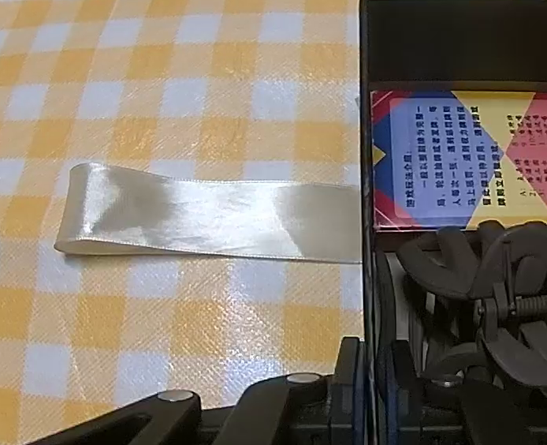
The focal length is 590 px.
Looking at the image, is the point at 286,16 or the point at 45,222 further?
the point at 286,16

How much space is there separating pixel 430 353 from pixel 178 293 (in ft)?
0.30

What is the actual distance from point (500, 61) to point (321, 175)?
0.266 feet

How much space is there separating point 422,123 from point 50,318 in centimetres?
15.9

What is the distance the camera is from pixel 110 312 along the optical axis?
21.2 centimetres

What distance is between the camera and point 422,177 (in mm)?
203

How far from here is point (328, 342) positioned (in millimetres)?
199

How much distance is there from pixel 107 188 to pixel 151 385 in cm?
7.5

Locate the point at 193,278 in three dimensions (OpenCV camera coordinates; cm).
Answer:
(-3.0, 2.0, 21.4)

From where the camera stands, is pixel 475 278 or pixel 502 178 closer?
pixel 475 278

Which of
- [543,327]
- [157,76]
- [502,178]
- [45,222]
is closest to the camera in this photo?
[543,327]

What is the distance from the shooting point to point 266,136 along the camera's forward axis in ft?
0.78

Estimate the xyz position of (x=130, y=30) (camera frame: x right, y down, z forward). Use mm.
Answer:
(-72, -91, 270)

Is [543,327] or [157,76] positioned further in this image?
[157,76]

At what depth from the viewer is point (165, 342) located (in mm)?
205

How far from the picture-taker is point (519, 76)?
207mm

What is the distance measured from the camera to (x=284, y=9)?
26.7 cm

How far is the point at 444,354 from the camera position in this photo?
0.16 metres

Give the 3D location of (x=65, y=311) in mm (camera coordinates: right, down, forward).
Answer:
(-80, 33, 214)

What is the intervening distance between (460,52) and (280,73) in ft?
0.27

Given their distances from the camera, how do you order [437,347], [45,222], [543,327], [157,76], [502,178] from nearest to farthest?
[543,327] < [437,347] < [502,178] < [45,222] < [157,76]

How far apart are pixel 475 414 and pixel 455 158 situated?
132 millimetres

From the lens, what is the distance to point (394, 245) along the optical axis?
0.20 meters
